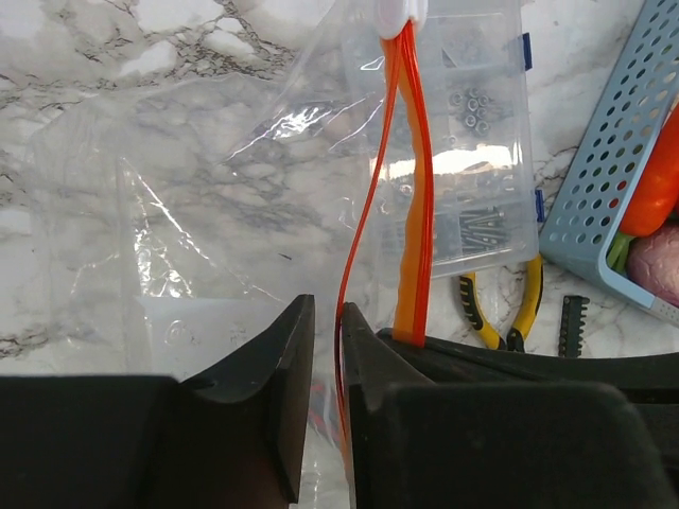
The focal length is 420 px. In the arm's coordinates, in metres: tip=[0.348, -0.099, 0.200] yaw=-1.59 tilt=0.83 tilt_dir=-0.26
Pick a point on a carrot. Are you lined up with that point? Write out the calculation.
Carrot: at (656, 193)
Going straight down, the gripper lands at: (275, 267)
Gap right in the picture ~ 0.274 m
Gap up in the picture ~ 0.055 m
Picture right, in the arm's axes = (cos(yaw), sin(yaw)) = (cos(-1.59), sin(-1.59)) = (-0.019, -1.000)
Picture up, in the arm's axes = (-sin(yaw), cos(yaw)) = (1.000, -0.019)
Move = gap right * picture right + gap up * picture up = 0.274 * (-0.019, -1.000) + 0.055 * (1.000, -0.019) = (0.050, -0.275) m
New position = tip + move = (0.348, -0.099) + (0.050, -0.275) = (0.398, -0.374) m
Length of the move = sqrt(0.050**2 + (-0.275)**2) = 0.280 m
Lined up (within 0.02 m)? 0.280 >= 0.02, so no
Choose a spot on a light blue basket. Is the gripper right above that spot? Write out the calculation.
Light blue basket: at (595, 195)
Going straight down, the gripper lands at: (275, 267)
Gap right in the picture ~ 0.249 m
Gap up in the picture ~ 0.055 m
Picture right, in the arm's axes = (cos(yaw), sin(yaw)) = (cos(-1.59), sin(-1.59)) = (-0.019, -1.000)
Picture up, in the arm's axes = (-sin(yaw), cos(yaw)) = (1.000, -0.019)
Move = gap right * picture right + gap up * picture up = 0.249 * (-0.019, -1.000) + 0.055 * (1.000, -0.019) = (0.050, -0.250) m
New position = tip + move = (0.348, -0.099) + (0.050, -0.250) = (0.398, -0.349) m
Length of the move = sqrt(0.050**2 + (-0.250)**2) = 0.255 m
Lined up (within 0.02 m)? 0.255 >= 0.02, so no
